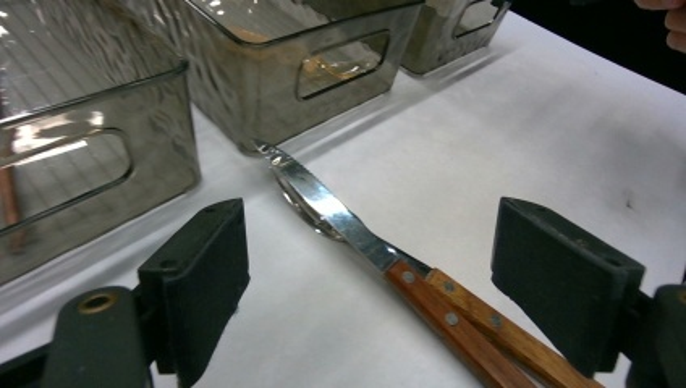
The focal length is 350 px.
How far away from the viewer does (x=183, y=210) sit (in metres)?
0.19

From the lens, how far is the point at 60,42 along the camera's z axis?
0.26 meters

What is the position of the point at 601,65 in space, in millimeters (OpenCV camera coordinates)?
(322, -161, 435)

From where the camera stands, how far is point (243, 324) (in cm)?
16.1

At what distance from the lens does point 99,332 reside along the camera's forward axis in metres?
0.05

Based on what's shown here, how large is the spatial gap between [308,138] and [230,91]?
65 mm

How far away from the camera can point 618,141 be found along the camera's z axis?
0.33 m

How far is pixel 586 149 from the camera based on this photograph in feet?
1.00

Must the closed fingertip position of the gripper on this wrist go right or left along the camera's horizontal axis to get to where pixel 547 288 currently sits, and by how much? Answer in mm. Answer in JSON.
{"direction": "right", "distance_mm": 38}

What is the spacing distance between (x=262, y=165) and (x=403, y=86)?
158 mm

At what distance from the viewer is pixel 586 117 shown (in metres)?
0.34

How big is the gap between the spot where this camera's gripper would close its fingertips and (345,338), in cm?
8.0

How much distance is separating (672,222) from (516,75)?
0.19 meters

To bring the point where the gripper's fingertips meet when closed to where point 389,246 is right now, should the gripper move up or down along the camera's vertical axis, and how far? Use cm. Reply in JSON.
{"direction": "down", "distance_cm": 2.0}

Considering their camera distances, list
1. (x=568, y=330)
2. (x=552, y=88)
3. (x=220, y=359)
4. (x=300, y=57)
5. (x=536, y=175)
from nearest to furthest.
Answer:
(x=568, y=330) < (x=220, y=359) < (x=300, y=57) < (x=536, y=175) < (x=552, y=88)

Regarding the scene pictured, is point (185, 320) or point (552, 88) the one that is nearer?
point (185, 320)

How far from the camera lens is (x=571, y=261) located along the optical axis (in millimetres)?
73

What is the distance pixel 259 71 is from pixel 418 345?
0.16m

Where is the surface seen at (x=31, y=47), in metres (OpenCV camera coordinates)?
(-0.222, -0.105, 0.249)

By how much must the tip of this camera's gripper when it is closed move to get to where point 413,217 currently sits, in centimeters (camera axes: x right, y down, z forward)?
(3.4, 0.7, 10.6)

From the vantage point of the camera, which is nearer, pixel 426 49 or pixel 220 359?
pixel 220 359

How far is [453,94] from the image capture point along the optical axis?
1.052ft

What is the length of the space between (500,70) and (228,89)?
299 millimetres

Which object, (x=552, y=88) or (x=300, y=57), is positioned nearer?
(x=300, y=57)

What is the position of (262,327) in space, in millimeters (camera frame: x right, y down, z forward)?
(-37, 61, 161)

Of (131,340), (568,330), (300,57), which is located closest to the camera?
(131,340)

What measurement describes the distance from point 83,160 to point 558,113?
1.269 feet
